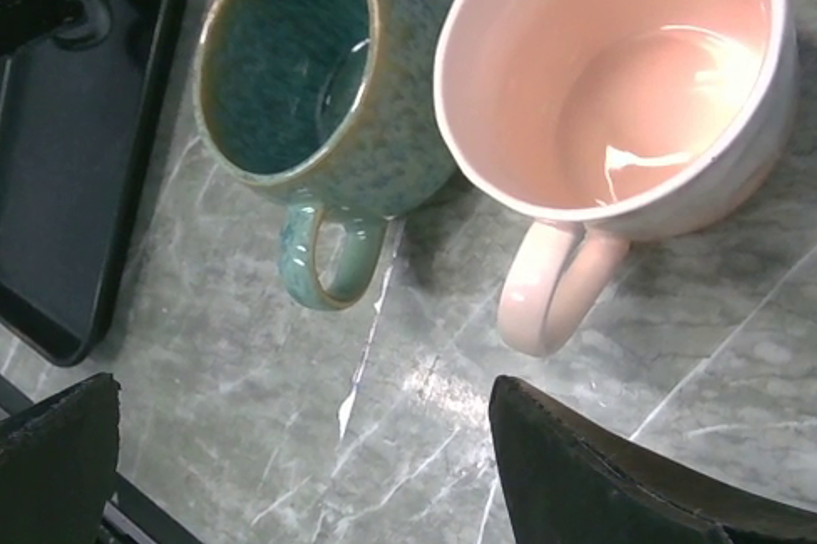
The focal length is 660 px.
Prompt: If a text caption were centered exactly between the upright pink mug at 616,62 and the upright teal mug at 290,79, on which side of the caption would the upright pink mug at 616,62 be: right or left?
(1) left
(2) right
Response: (2) right

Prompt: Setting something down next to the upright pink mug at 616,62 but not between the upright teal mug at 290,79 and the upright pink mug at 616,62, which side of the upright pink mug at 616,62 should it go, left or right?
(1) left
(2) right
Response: (2) right

